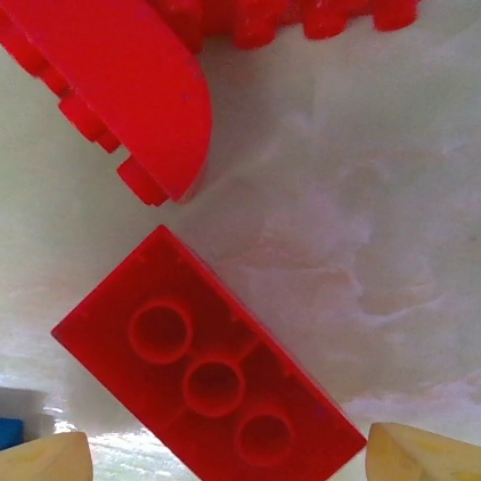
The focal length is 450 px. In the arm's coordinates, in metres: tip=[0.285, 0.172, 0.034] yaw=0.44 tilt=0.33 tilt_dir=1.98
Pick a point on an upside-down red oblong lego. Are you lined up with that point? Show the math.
Upside-down red oblong lego: at (211, 382)
Spot straight below the gripper: (227, 440)
Gap right in the picture ~ -0.003 m
Gap up in the picture ~ 0.012 m
Picture right, in the arm's axes = (cos(yaw), sin(yaw)) = (cos(0.44), sin(0.44)) = (0.905, 0.426)
Picture up, in the arm's axes = (-sin(yaw), cos(yaw)) = (-0.426, 0.905)
Move = gap right * picture right + gap up * picture up = -0.003 * (0.905, 0.426) + 0.012 * (-0.426, 0.905) = (-0.008, 0.010) m
Goal = tip + move = (0.285, 0.172) + (-0.008, 0.010) = (0.277, 0.182) m
Distance to move = sqrt((-0.008)**2 + 0.010**2) = 0.013 m
Lined up (within 0.02 m)? 0.013 < 0.02, so yes
